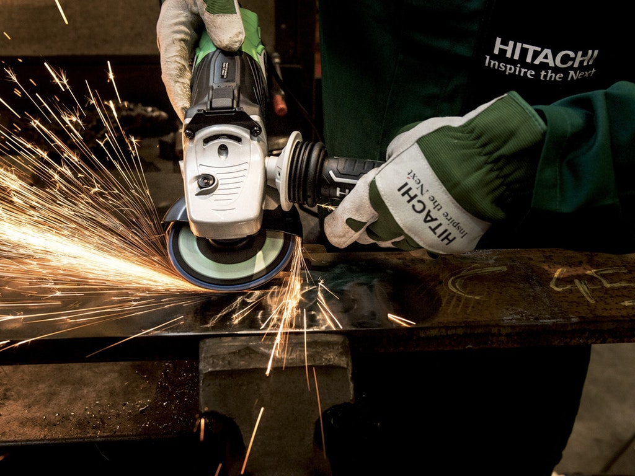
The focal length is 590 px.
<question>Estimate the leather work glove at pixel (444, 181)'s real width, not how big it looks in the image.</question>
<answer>11.4 centimetres</answer>
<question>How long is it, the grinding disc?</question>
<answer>12.1 centimetres</answer>
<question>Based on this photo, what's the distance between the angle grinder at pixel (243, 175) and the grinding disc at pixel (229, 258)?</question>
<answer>10.0 centimetres</answer>
